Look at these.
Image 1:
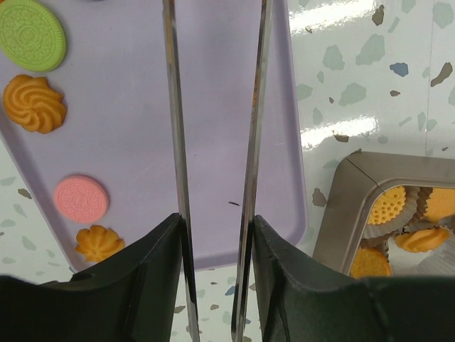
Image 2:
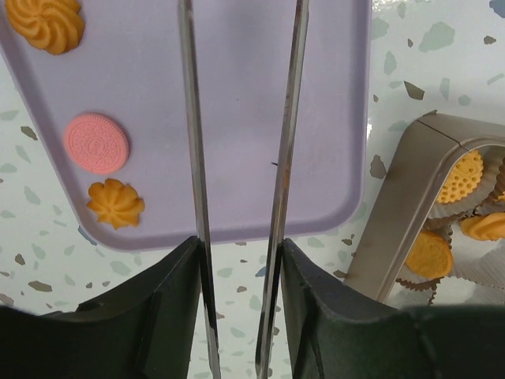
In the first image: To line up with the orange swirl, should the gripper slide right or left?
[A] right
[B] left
[B]

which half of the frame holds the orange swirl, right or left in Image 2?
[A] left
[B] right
[A]

